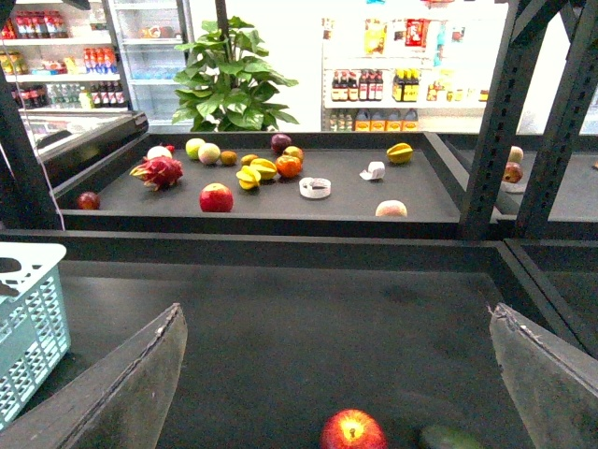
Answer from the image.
**Question:** distance from camera to the apple seen at x=352, y=431 (inches)? Digits only.
**Answer:** 17.4

**Question:** distance from camera to the metal post seen at x=500, y=123 (inches)? Digits only.
**Answer:** 27.0

**Question:** distance from camera to the spot at pixel x=397, y=407 (inches)? Digits only.
**Answer:** 21.1

**Question:** distance from camera to the spot at pixel x=434, y=276 (inches)? Digits only.
**Answer:** 31.0

**Question:** distance from camera to the spot at pixel x=351, y=306 (inches)? Digits only.
**Answer:** 28.3

**Question:** distance from camera to the spot at pixel x=339, y=380 (inches)? Digits only.
**Answer:** 22.8

